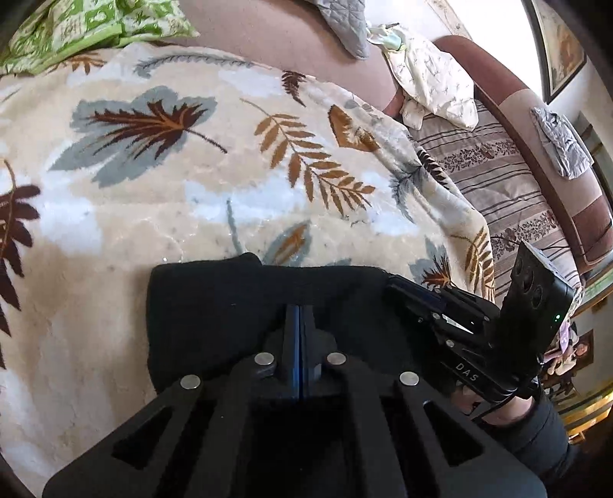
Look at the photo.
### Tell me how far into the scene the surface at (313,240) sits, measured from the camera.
~19.2 cm

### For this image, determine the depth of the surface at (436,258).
~31.2 cm

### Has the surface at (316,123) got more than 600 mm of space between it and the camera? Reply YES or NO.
NO

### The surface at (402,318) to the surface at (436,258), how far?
~19.7 cm

